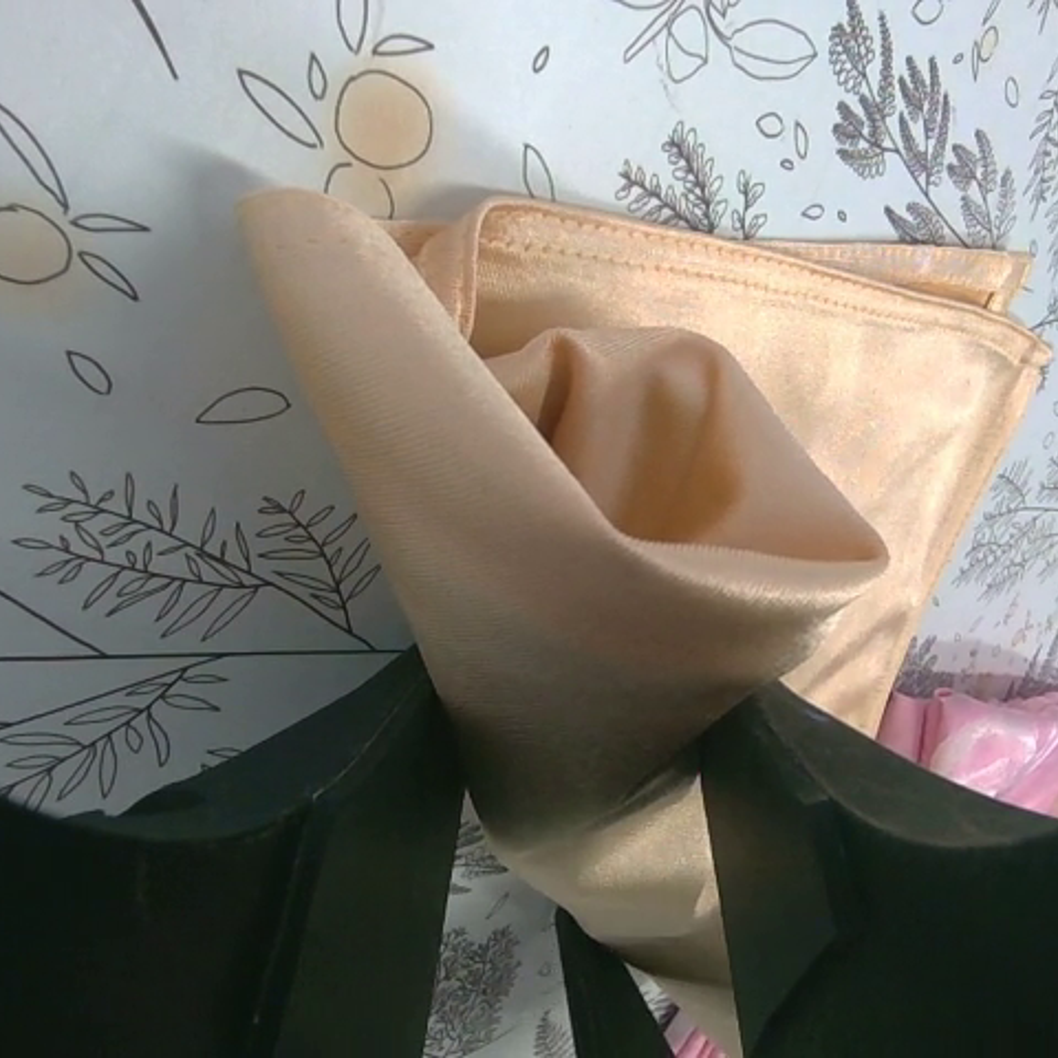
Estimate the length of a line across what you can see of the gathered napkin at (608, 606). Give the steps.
Real size: about 11.9 cm
Edge pixels: (575, 915), (649, 227)
Size in pixels = sqrt((649 - 575)^2 + (915 - 227)^2) = 692 px
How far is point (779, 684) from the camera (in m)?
0.111
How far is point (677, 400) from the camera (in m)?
0.136
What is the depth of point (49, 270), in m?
0.089
